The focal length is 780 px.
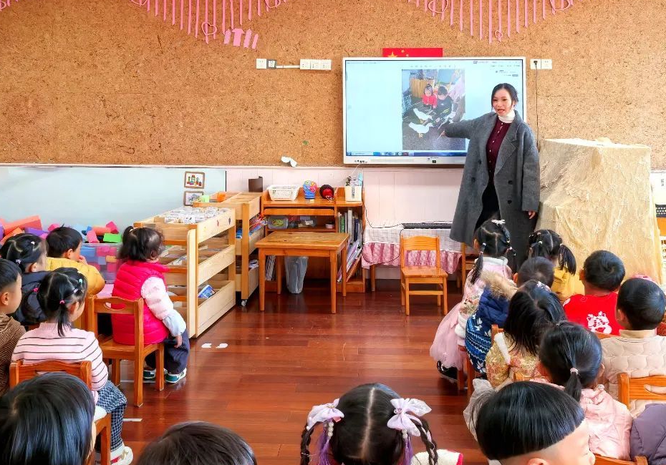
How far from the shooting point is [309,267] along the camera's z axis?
23.1 ft

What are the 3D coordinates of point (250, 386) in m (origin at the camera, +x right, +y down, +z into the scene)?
(-0.44, 0.83, 4.21)

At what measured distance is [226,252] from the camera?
5631 millimetres

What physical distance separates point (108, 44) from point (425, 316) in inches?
143

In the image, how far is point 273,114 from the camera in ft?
22.3

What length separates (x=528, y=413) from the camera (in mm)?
1496

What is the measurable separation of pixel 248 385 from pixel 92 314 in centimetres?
98

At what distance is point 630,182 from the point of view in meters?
4.70

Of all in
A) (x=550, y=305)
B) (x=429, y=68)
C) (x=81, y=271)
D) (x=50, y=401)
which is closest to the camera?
(x=50, y=401)

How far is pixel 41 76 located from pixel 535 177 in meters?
4.34

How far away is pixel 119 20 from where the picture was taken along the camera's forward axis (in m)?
6.84

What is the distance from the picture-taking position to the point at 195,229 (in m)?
4.79

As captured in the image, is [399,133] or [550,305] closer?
[550,305]

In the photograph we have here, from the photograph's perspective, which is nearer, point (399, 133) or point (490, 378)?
point (490, 378)

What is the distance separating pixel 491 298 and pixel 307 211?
3266 millimetres

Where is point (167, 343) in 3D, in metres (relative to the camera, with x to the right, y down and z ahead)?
(-0.88, 0.59, 4.16)

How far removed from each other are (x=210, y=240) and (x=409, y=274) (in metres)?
1.51

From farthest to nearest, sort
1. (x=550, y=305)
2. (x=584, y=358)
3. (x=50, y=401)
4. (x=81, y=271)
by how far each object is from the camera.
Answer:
1. (x=81, y=271)
2. (x=550, y=305)
3. (x=584, y=358)
4. (x=50, y=401)

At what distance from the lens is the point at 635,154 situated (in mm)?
4691

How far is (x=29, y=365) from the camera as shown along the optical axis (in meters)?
2.70

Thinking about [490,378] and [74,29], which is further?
[74,29]

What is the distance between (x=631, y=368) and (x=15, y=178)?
19.4 ft

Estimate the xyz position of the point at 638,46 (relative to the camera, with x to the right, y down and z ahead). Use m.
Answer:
(2.56, -1.56, 6.53)
